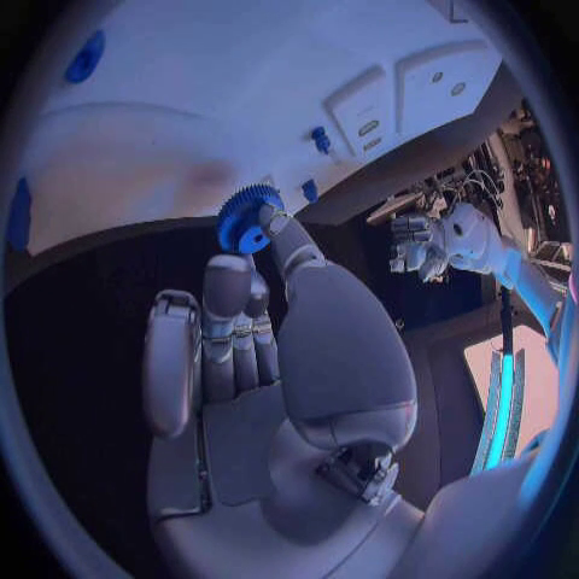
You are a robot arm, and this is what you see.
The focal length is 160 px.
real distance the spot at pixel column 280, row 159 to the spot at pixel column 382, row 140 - 134 mm
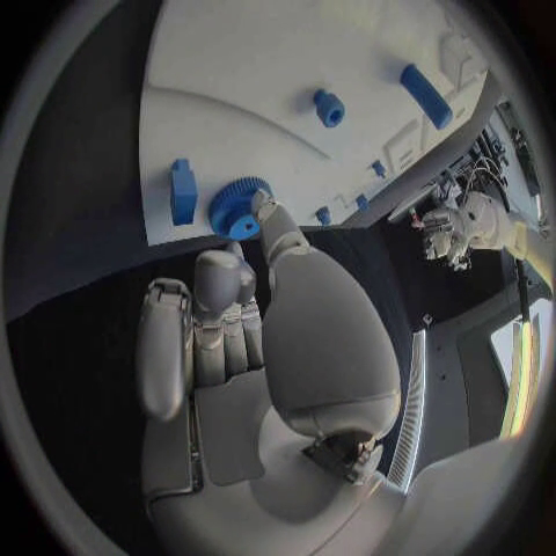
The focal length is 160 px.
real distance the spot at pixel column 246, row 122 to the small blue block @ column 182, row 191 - 47 mm
